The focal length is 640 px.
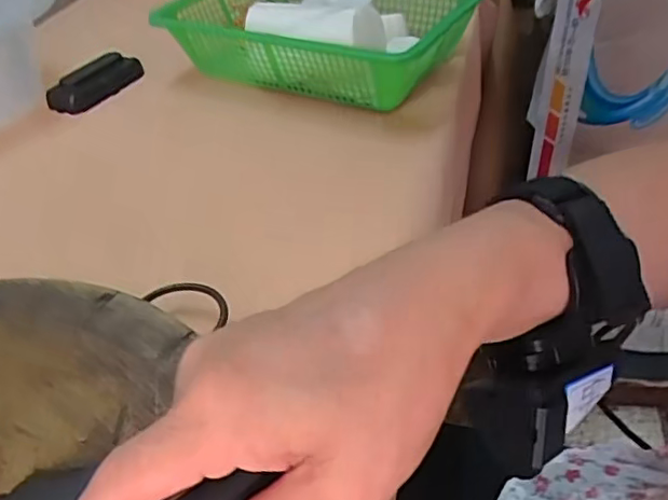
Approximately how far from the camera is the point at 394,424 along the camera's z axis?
17.5cm

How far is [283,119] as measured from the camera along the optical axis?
60.3 centimetres

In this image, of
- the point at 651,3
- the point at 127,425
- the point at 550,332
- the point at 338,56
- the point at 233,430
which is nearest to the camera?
the point at 233,430

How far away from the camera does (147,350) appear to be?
33.9 cm

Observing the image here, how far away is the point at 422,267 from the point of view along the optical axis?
203 mm

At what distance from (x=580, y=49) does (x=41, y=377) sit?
2.158ft

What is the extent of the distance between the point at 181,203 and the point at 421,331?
0.444m

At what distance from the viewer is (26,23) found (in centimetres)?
69.3

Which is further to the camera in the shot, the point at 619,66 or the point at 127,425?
the point at 619,66

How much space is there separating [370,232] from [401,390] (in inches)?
16.81

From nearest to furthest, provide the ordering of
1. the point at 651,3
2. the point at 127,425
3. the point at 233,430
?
the point at 233,430 → the point at 127,425 → the point at 651,3

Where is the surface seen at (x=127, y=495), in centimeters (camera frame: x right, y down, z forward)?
(-5.7, 6.8, 17.6)

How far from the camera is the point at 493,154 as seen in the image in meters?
1.007

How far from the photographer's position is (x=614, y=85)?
0.751 meters

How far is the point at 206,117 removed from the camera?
599mm

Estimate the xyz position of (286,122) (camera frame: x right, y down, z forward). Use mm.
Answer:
(-45, -121, 599)

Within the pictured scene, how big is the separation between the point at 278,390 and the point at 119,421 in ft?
0.564

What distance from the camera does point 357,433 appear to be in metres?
0.171

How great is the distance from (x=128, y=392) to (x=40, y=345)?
0.224ft

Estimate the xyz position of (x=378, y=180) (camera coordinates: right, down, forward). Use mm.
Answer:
(40, -62, 571)

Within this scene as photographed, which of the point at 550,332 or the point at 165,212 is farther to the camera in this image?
the point at 165,212

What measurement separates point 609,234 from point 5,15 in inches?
26.83

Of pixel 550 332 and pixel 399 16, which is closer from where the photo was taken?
pixel 550 332
